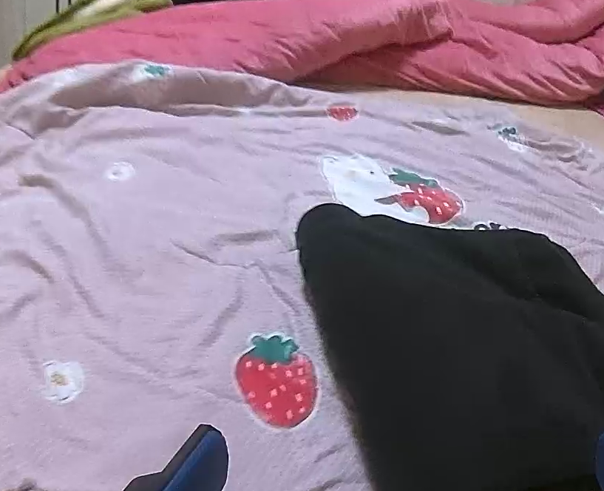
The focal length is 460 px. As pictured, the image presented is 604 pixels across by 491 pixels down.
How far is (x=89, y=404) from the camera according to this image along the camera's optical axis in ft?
0.827

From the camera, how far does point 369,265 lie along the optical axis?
0.293m

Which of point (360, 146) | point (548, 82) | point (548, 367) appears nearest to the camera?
point (548, 367)

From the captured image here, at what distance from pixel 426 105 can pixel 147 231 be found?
0.577 meters

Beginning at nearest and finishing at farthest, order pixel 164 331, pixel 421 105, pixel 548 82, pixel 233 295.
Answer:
1. pixel 164 331
2. pixel 233 295
3. pixel 421 105
4. pixel 548 82

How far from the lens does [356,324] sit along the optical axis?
0.258 metres

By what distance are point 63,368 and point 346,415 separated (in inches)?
7.59

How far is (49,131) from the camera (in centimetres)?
54.3

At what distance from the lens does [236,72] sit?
0.704m

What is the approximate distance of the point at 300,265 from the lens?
1.231 ft

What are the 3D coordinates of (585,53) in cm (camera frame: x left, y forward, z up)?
(-78.9, 107.3, 60.6)

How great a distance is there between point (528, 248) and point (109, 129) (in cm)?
50.1

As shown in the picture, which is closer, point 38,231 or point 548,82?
point 38,231

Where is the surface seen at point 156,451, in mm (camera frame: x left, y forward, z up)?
(88, 232, -111)

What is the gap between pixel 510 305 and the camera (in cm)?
26.0

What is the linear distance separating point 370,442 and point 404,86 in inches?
33.07

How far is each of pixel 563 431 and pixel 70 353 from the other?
306mm

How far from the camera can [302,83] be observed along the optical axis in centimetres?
83.4

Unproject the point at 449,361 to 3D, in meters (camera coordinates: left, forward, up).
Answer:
(-0.072, 0.212, -0.057)

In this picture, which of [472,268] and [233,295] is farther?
[233,295]

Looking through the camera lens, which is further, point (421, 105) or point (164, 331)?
point (421, 105)

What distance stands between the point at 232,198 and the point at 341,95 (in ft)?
1.298

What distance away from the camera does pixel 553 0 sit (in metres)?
1.162
